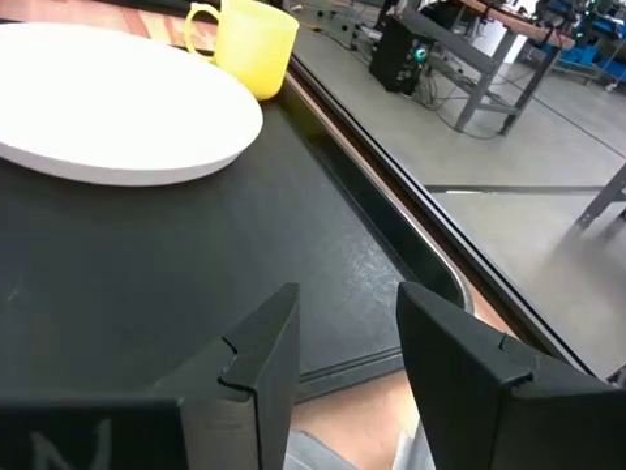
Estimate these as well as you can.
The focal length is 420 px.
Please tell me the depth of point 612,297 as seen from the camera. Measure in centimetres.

203.3 cm

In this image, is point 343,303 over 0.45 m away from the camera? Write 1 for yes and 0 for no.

0

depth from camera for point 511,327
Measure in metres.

0.329 m

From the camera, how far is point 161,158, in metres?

0.350 m

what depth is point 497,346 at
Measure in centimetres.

7.0 cm

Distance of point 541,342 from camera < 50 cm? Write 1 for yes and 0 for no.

1

